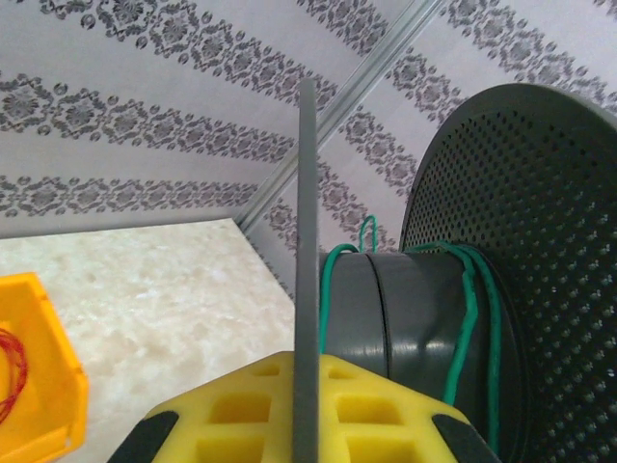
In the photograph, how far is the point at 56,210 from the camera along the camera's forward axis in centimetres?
52.1

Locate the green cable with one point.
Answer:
(469, 309)

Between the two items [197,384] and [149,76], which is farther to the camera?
[197,384]

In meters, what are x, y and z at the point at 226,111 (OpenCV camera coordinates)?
(-0.118, -0.191, 0.587)

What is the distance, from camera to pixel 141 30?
1.312 feet

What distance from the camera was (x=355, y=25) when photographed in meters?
0.616

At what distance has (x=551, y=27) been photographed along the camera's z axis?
0.583m

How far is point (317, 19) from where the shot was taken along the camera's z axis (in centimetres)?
55.3

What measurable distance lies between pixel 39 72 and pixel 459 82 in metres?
0.616

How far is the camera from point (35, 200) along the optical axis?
0.485 m

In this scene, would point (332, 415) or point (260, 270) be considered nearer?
point (332, 415)

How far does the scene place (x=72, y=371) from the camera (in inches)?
14.38

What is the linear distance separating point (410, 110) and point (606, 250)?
2.207 ft

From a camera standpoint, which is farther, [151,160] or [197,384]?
[151,160]

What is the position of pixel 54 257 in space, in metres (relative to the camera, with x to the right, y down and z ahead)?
(-0.344, 0.031, 0.521)

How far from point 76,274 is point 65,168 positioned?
0.148m

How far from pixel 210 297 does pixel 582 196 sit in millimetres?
626

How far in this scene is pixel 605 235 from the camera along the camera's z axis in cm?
8.8
